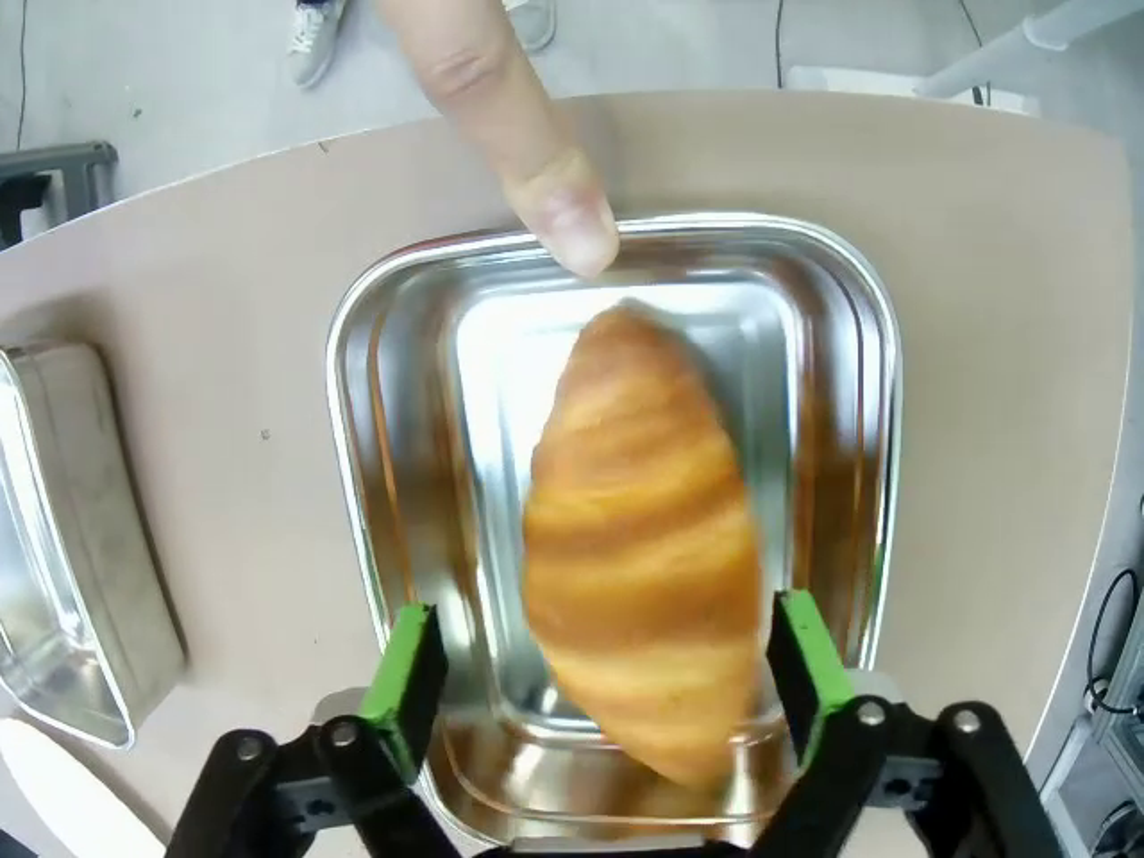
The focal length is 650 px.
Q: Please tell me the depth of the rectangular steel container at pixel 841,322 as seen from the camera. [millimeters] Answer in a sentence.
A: The rectangular steel container at pixel 841,322 lies at roughly 145 mm from the camera.
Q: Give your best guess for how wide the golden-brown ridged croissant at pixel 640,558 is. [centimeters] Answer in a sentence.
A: Side to side, the width of the golden-brown ridged croissant at pixel 640,558 is about 6 cm.
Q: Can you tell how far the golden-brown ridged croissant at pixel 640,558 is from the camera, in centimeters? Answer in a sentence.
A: The golden-brown ridged croissant at pixel 640,558 is at a depth of 15 cm.
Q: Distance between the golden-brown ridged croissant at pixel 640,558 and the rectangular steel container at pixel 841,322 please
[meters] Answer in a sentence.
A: Measured point to point, the golden-brown ridged croissant at pixel 640,558 and the rectangular steel container at pixel 841,322 are 0.07 m apart.
